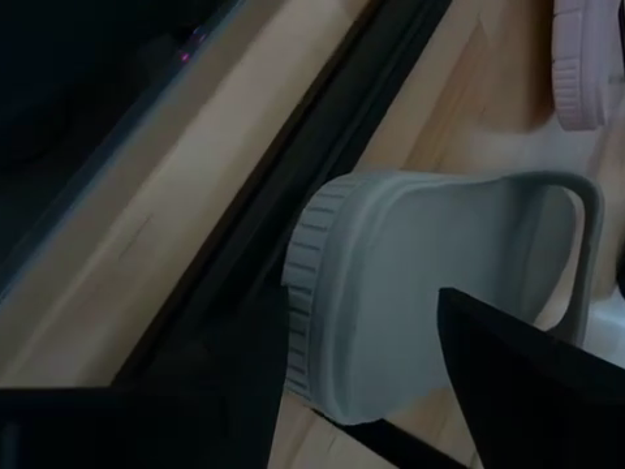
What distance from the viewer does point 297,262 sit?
0.11 m

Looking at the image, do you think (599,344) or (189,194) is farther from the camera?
(599,344)

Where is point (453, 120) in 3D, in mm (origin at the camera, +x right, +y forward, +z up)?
(67, 197, 54)

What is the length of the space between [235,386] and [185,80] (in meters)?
0.08

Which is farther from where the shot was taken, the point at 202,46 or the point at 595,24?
the point at 595,24

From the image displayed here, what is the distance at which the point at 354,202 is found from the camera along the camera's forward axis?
4.13 inches

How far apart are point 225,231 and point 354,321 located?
0.04 m

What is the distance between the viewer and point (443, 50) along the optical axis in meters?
0.18

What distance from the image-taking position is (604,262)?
0.43 meters

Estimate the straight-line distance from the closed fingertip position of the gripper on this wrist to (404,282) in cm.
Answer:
2.8

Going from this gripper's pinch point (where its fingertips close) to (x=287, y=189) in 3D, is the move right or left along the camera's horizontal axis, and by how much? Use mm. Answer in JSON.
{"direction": "left", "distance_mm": 21}

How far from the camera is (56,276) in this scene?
0.307 feet

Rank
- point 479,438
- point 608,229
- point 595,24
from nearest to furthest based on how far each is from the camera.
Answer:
1. point 479,438
2. point 595,24
3. point 608,229

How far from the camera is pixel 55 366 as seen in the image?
9.1cm

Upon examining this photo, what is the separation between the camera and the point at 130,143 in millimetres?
105

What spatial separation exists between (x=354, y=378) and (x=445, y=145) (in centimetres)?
12.5

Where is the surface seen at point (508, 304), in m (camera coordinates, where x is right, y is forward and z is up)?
(0.091, 0.191, -0.032)

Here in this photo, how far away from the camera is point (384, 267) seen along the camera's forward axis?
0.12m

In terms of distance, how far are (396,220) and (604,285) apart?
0.44 metres

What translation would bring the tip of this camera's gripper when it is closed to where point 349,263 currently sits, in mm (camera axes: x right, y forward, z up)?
(-5, -9, 13)

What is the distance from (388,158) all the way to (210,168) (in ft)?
0.27

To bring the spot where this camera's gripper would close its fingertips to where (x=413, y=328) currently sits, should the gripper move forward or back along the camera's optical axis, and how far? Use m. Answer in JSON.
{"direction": "forward", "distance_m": 0.030}

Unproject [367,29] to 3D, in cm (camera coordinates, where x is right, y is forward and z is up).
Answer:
(1.8, 13.7, 6.7)

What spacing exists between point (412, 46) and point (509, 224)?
0.284ft

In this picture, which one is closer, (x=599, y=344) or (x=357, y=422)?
(x=357, y=422)

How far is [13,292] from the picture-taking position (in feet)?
0.31

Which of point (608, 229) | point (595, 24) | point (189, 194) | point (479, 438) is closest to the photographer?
point (479, 438)
